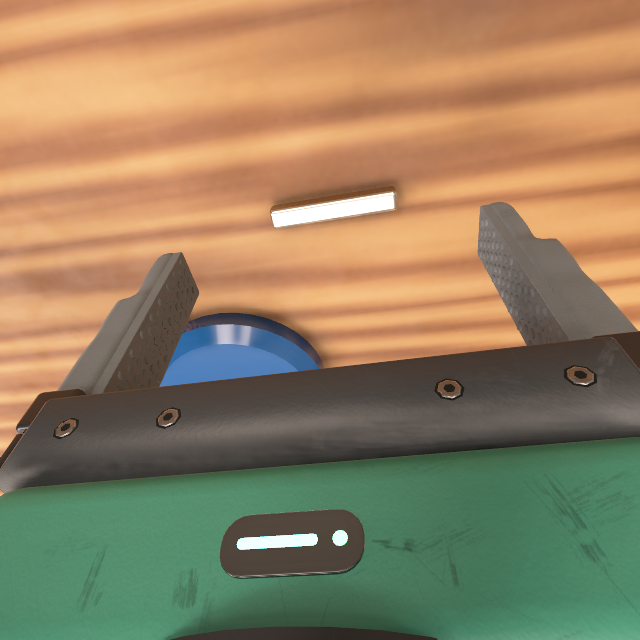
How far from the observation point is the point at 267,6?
0.157 m

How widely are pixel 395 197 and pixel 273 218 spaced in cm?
5.7

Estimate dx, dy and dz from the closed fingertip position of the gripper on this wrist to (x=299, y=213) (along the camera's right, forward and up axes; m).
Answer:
(-0.013, 0.036, 0.024)

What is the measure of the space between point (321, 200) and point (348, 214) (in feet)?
0.046

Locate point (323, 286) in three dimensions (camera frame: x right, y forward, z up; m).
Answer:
(0.002, 0.234, 0.018)

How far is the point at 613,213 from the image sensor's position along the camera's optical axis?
0.668 ft

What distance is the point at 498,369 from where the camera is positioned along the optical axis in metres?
0.073

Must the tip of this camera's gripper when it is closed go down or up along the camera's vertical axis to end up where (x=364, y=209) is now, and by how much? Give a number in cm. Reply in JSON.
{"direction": "up", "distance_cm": 2.5}

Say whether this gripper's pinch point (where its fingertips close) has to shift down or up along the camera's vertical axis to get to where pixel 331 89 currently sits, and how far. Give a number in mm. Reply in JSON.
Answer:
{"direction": "up", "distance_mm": 68}

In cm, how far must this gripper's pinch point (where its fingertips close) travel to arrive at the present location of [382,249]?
6.4

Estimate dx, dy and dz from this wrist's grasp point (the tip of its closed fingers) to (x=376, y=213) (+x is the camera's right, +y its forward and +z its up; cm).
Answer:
(2.4, 4.4, 2.6)

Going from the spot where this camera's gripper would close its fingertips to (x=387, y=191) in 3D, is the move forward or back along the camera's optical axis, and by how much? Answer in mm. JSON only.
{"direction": "forward", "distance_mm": 30}

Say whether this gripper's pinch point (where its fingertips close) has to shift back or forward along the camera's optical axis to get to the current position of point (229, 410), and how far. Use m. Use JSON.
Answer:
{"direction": "back", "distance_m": 0.086}

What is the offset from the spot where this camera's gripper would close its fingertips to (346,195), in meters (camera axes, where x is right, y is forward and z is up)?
(0.009, 0.034, 0.032)

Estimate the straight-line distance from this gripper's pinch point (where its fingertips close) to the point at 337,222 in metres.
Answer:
0.052

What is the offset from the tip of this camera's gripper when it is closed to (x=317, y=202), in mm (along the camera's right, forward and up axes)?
(-4, 34, 29)

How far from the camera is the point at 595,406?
0.210 ft

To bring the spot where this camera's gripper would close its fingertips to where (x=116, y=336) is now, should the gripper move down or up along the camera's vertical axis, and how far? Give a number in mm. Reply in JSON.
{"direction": "down", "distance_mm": 31}

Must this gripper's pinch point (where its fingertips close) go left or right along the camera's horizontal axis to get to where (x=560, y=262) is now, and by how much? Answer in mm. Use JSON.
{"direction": "right", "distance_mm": 61}
